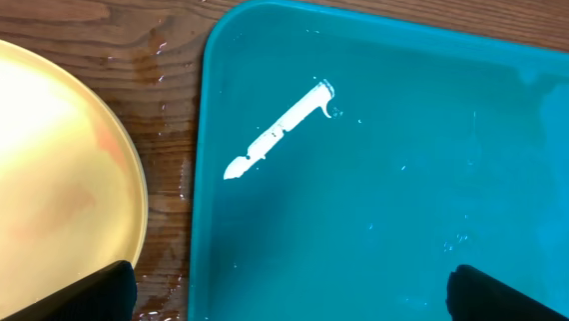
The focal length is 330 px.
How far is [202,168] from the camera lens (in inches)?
8.37

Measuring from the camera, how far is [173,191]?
22.2 cm

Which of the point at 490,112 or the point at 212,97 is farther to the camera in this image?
the point at 490,112

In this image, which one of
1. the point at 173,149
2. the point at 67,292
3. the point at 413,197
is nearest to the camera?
the point at 67,292

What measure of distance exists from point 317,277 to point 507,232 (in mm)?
184

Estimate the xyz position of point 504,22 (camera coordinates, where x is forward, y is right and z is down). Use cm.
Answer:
(28.0, 19.4, -12.2)

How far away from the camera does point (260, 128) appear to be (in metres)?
0.232

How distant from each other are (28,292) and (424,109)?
0.996ft

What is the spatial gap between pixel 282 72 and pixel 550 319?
0.668 ft

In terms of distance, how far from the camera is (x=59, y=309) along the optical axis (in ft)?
0.217

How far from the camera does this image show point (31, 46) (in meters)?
0.200

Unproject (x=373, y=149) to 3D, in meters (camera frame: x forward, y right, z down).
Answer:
(0.253, 0.070, -0.009)

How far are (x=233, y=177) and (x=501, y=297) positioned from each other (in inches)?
7.09

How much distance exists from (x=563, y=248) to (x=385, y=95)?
239 millimetres

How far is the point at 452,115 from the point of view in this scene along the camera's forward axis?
0.882 feet

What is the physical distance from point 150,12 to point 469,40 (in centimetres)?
24.0

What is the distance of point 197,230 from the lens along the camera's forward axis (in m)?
0.216

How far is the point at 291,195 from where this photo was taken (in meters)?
0.239

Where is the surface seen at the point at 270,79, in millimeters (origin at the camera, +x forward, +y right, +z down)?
(232, -10, -57)

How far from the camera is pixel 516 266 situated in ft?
0.952

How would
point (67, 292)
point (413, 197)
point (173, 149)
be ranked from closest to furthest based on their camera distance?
point (67, 292), point (173, 149), point (413, 197)

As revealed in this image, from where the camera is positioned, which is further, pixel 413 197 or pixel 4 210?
pixel 413 197

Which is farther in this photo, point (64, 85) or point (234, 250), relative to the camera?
point (234, 250)
